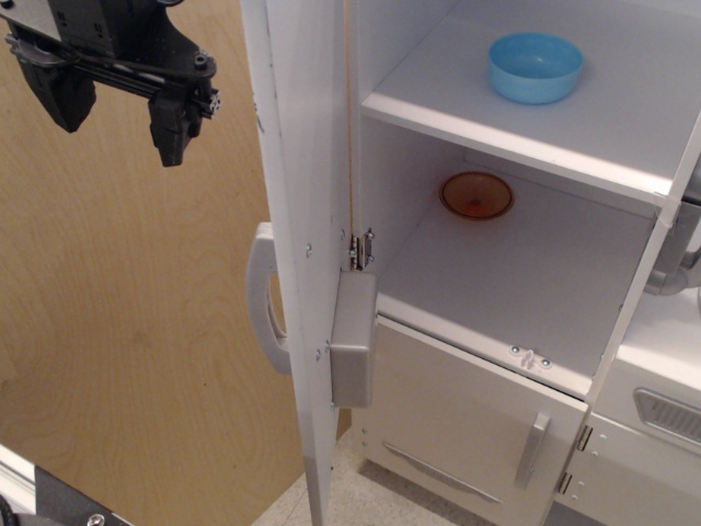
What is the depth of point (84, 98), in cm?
33.7
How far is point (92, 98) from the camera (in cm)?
34.4
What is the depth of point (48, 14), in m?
0.285
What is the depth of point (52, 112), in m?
0.325
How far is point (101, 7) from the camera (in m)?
0.254
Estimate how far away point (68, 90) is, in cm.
32.1
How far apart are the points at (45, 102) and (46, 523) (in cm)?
19.0
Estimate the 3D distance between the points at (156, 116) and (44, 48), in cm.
6.0
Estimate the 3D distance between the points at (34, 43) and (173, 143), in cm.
7.3
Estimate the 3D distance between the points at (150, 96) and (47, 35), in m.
0.047
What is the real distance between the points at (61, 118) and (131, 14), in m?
0.080
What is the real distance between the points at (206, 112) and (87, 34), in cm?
5.7
